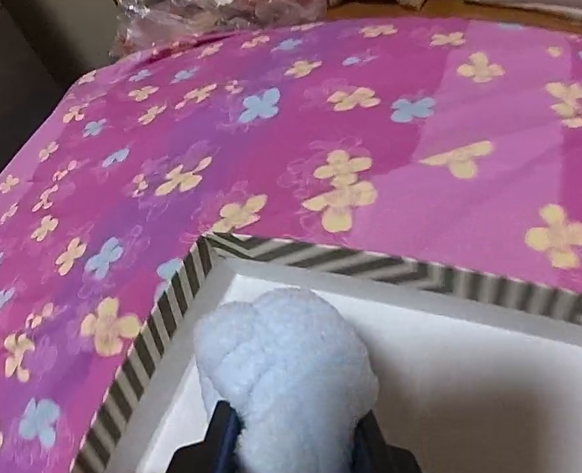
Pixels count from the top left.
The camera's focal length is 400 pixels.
From the lens, the spot at 211,305 is about 20.8 cm away.
Taking depth into account, the spot at 211,305 and the spot at 536,304 are 15.8 cm apart.
Measured from the camera, the spot at 283,458 is 9.0 cm away.
With the spot at 536,304 set to zero depth, the spot at 262,203 sits at 13.0 cm.
The spot at 529,114 has a depth from the camera of 24.0 cm.
Weighing the spot at 216,147 against the spot at 401,136 for camera distance, the nearer is the spot at 401,136.
The real-world distance between the spot at 283,458 and the spot at 401,136 is approximately 23.6 cm.
